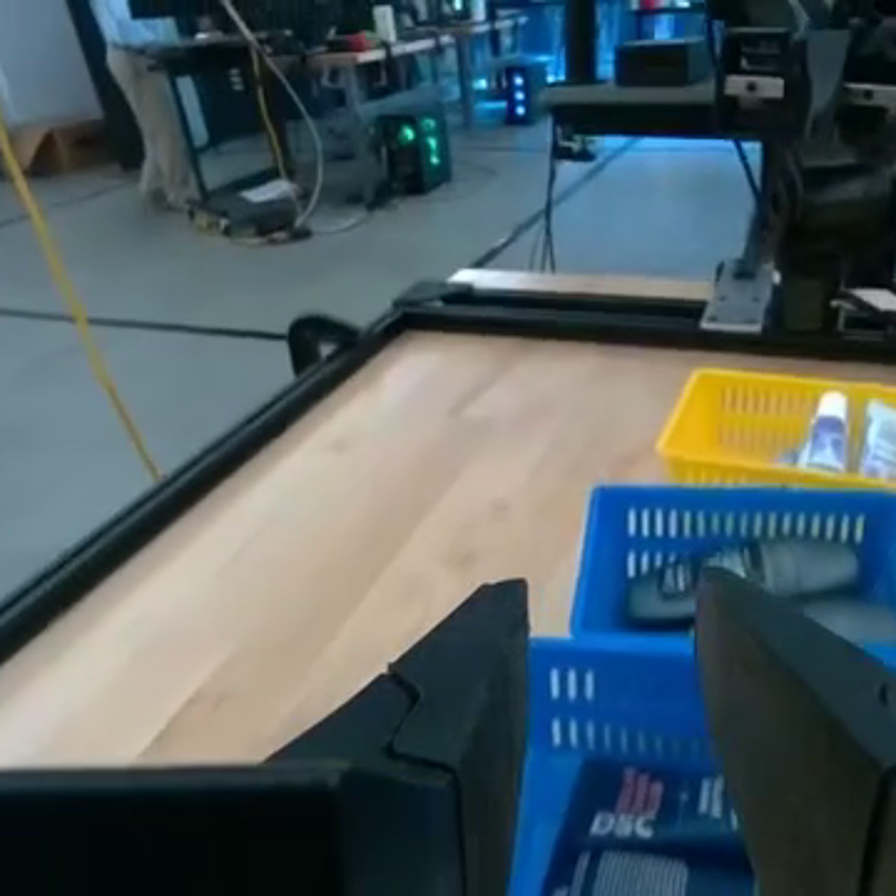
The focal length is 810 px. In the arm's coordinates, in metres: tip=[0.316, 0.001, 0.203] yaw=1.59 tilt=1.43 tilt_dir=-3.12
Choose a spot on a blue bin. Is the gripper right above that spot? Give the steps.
Blue bin: at (655, 523)
Spot straight below the gripper: below the image
Offset right in the image ≈ 0.049 m
Offset up in the image ≈ 0.262 m
Image right, in the arm's axes = (cos(yaw), sin(yaw)) = (cos(1.59), sin(1.59)) = (-0.019, 1.000)
Image up, in the arm's axes = (-sin(yaw), cos(yaw)) = (-1.000, -0.019)
Move = offset right * image right + offset up * image up = 0.049 * (-0.019, 1.000) + 0.262 * (-1.000, -0.019) = (-0.263, 0.044) m
New position = tip + move = (0.316, 0.001) + (-0.263, 0.044) = (0.053, 0.045) m
Length of the move = sqrt((-0.263)^2 + 0.044^2) = 0.267 m
Lined up (within 0.02 m)? 0.267 >= 0.02, so no
